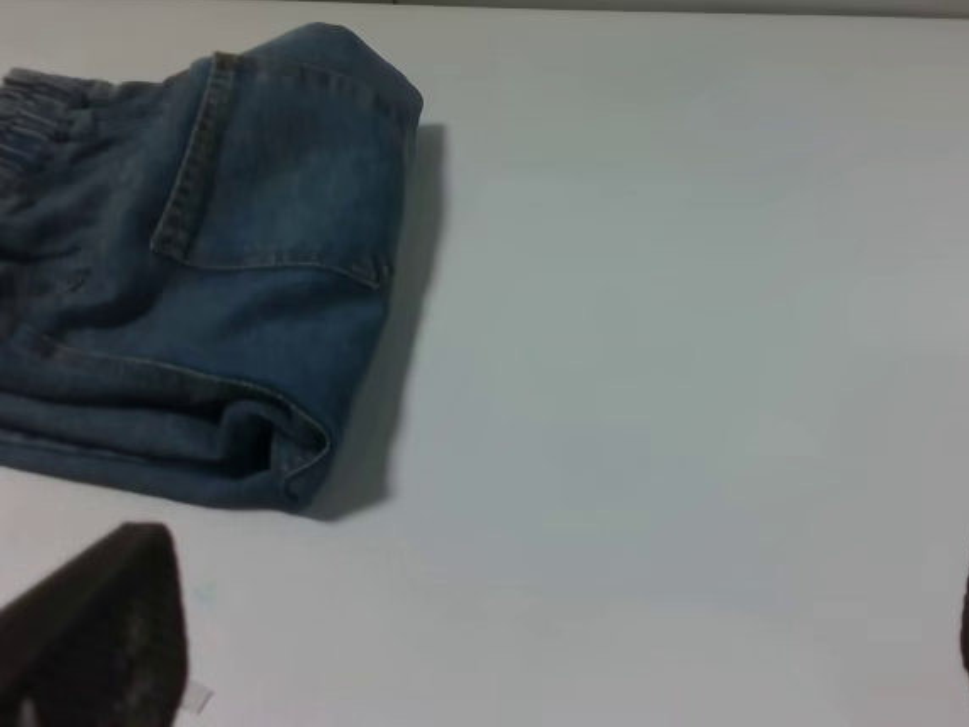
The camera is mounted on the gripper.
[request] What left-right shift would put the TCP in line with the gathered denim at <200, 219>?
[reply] My estimate is 15 centimeters to the left.
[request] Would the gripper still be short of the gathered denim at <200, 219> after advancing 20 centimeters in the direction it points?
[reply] Yep.
